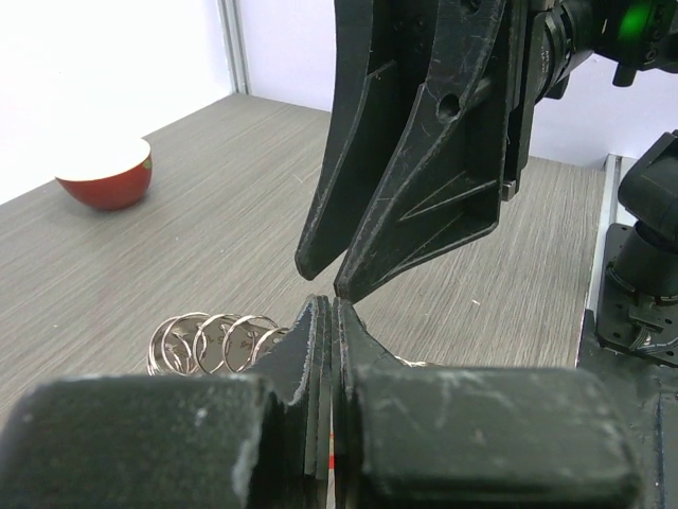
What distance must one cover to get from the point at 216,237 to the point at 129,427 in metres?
0.481

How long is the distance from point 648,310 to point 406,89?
1.141 feet

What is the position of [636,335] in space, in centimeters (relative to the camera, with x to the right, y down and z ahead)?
(26.3, 7.0, 36.5)

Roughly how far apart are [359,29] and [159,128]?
26.69 inches

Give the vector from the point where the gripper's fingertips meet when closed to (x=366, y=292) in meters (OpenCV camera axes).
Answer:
(0.014, -0.004, 0.016)

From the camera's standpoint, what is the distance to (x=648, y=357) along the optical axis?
1.157 feet

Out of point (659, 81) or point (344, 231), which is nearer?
point (344, 231)

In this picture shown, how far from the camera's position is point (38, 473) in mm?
29

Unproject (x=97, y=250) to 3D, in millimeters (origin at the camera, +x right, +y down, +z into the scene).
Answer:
(-279, -7, 476)

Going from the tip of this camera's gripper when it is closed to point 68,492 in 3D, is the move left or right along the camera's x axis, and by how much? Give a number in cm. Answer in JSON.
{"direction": "left", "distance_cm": 1.6}

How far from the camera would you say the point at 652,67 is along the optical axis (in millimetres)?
212

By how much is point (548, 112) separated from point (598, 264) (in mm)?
302

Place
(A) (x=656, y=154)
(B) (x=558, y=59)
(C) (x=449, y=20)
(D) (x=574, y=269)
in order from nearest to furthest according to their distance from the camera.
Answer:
(C) (x=449, y=20)
(B) (x=558, y=59)
(A) (x=656, y=154)
(D) (x=574, y=269)

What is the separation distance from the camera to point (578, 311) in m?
0.400

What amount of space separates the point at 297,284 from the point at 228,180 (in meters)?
0.242

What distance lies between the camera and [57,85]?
600mm

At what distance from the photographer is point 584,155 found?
654 mm

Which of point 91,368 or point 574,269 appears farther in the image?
point 574,269

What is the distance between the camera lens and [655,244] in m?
0.371

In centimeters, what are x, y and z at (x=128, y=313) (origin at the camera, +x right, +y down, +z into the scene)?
(-20.5, 5.5, 40.2)

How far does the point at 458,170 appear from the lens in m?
0.173

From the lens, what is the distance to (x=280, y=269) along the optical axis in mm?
449

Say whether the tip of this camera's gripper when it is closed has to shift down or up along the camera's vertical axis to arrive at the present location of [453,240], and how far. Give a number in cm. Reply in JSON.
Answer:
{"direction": "up", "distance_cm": 2.5}

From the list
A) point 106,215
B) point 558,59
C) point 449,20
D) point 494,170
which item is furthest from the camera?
point 106,215

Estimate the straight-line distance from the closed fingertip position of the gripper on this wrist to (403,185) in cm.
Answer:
5.2

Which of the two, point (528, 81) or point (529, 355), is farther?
point (529, 355)

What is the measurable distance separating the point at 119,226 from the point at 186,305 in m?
0.182
